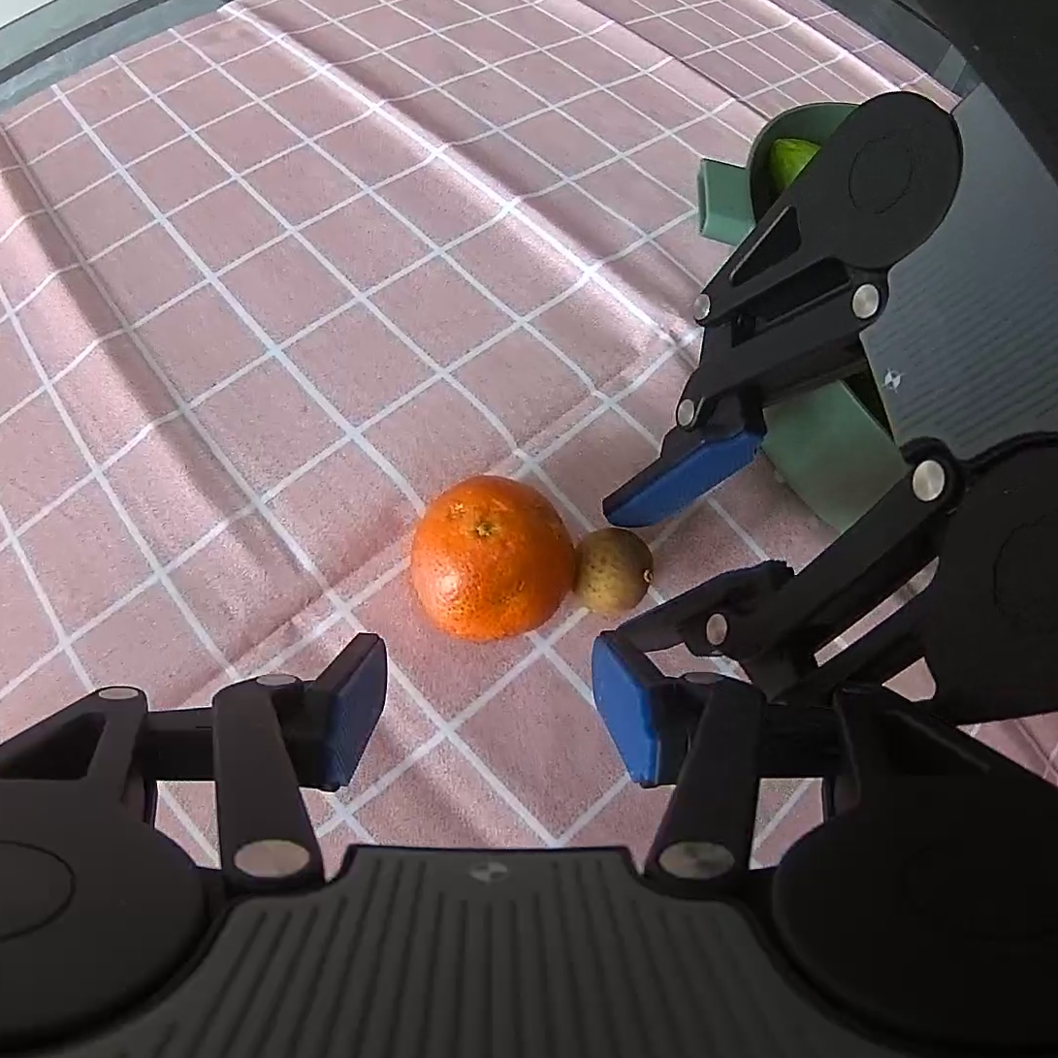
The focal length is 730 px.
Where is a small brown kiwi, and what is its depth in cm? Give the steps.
Pixel: (615, 566)
Opposite edges: (613, 528), (613, 615)
Apparent span = 615 - 528 = 87 px
Physical span ≈ 2.5 cm
Distance = focal length · physical span / apparent span = 730 · 2.5 / 87 = 21.0 cm
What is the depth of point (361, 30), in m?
0.350
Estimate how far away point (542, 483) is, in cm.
23.8
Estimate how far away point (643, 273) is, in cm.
28.1
